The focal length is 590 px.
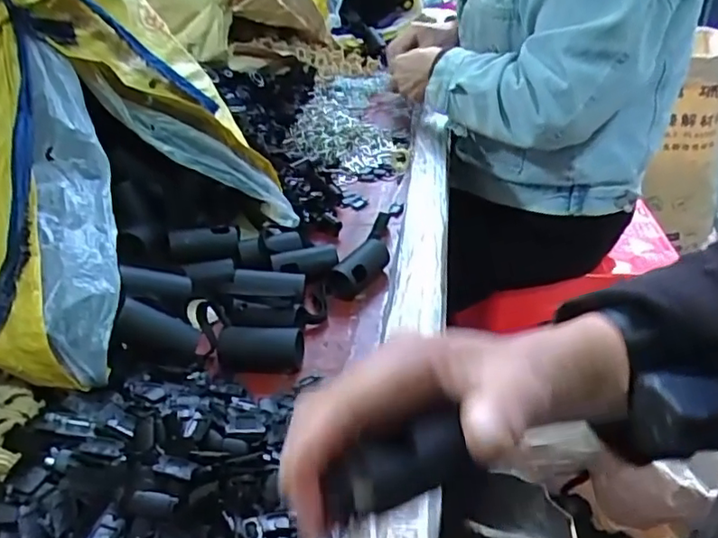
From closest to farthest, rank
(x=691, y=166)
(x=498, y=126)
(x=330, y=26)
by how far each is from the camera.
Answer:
(x=498, y=126)
(x=330, y=26)
(x=691, y=166)

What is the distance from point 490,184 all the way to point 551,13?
248mm

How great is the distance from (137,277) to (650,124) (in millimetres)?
633

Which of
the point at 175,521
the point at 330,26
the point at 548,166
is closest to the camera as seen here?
the point at 175,521

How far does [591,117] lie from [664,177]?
1055 mm

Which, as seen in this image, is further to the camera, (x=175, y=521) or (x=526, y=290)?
(x=526, y=290)

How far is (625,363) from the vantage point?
280 mm

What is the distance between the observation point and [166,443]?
0.37 m

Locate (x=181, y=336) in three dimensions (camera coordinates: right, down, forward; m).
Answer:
(-0.131, 0.050, 0.437)

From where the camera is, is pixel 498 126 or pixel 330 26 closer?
pixel 498 126

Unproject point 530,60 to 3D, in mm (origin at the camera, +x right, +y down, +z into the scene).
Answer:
(187, -227, 647)

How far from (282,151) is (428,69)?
24.0 cm

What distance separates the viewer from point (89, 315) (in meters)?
0.38

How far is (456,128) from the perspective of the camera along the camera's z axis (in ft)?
2.62

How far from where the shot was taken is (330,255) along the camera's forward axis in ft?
1.79

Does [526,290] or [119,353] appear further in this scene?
[526,290]

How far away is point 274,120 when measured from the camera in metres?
0.84

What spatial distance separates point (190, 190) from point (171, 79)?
3.93 inches

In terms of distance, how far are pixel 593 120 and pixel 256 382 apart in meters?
0.47

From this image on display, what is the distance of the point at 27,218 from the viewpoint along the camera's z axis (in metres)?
0.39

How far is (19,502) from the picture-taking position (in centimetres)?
33.9

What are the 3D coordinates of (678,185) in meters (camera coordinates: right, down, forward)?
(0.860, -0.225, 1.598)

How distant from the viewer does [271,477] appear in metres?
0.36
